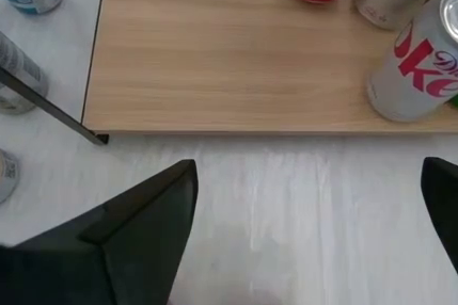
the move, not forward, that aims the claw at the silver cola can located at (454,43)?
10.2 cm right, 2.6 cm up.

